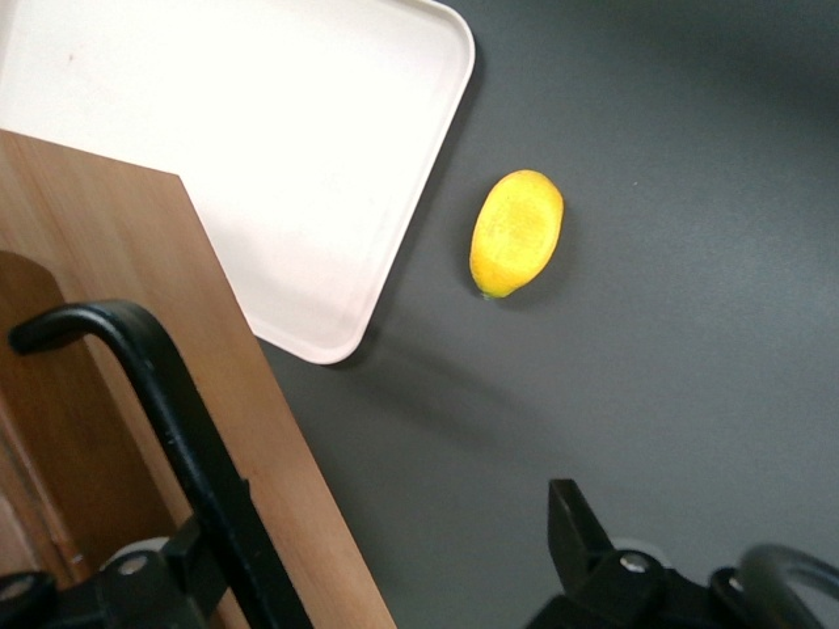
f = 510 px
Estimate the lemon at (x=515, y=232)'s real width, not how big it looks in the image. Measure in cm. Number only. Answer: 5.3
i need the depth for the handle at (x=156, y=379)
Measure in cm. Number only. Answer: 11.2
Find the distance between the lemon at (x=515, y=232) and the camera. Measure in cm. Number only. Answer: 32.1
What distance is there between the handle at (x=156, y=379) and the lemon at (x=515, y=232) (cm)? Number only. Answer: 24.9
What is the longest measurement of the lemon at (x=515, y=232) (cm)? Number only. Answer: 8.6
